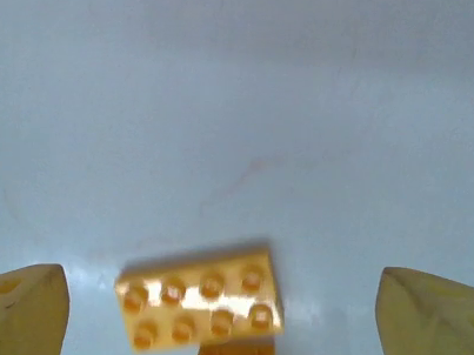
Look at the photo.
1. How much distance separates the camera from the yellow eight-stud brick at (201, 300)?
7 inches, roughly.
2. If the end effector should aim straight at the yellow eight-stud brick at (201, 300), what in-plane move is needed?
Translate 0 inches left and 3 inches down.
